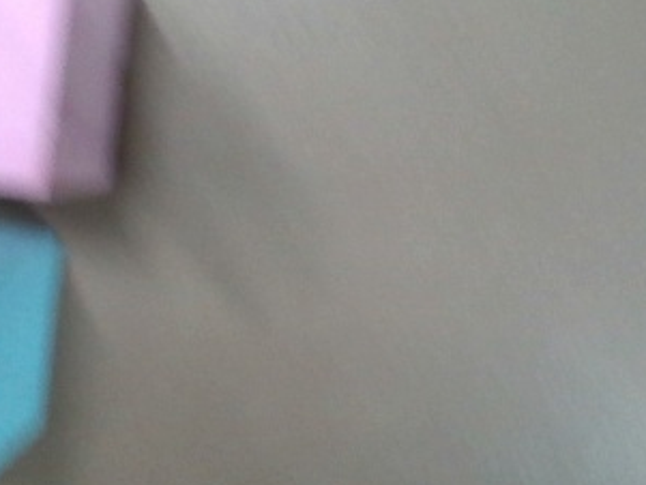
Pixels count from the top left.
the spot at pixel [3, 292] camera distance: 199 mm.
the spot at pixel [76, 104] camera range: 197 mm.
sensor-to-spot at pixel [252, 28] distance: 237 mm.
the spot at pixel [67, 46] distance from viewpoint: 186 mm.
